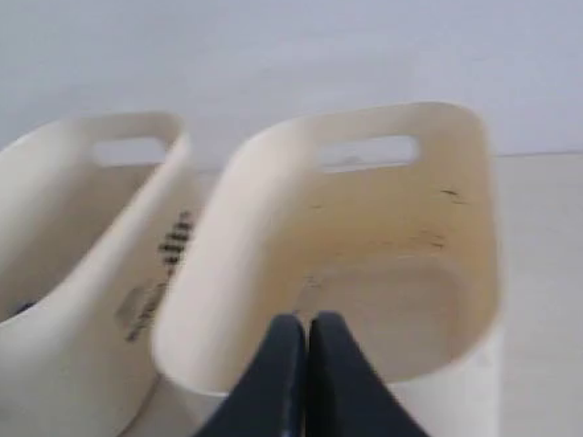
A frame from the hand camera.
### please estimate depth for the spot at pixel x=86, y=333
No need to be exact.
42 cm

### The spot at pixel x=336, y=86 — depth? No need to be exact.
62 cm

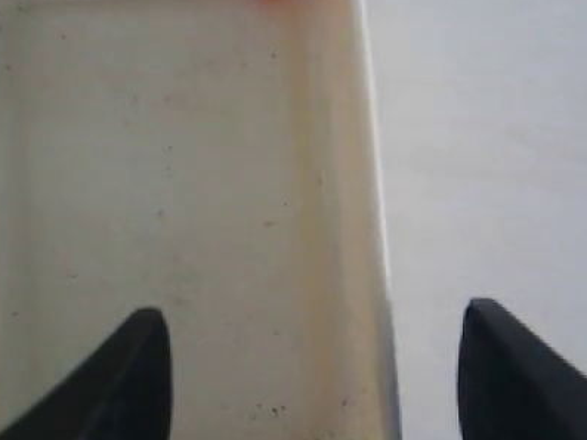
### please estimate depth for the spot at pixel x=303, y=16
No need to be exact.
25 cm

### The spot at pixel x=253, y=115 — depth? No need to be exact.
26 cm

